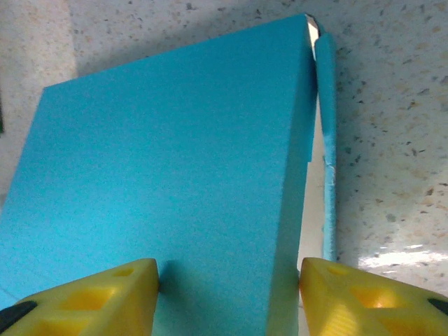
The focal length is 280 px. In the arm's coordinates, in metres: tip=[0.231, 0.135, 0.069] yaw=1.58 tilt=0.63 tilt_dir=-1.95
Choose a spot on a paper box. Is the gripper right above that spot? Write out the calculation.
Paper box: pixel (176, 176)
Where the gripper would land: (229, 272)
Offset right in the picture ≈ -0.029 m
Offset up in the picture ≈ 0.028 m
Picture right, in the arm's axes = (cos(yaw), sin(yaw)) = (cos(1.58), sin(1.58)) = (-0.009, 1.000)
Picture up, in the arm's axes = (-sin(yaw), cos(yaw)) = (-1.000, -0.009)
Move = offset right · picture right + offset up · picture up = -0.029 · (-0.009, 1.000) + 0.028 · (-1.000, -0.009) = (-0.028, -0.029) m
Goal = tip + move = (0.231, 0.135) + (-0.028, -0.029) = (0.203, 0.106) m
Length of the move = √((-0.028)² + (-0.029)²) = 0.040 m
Lined up (within 0.02 m)? 0.040 ≥ 0.02, so no
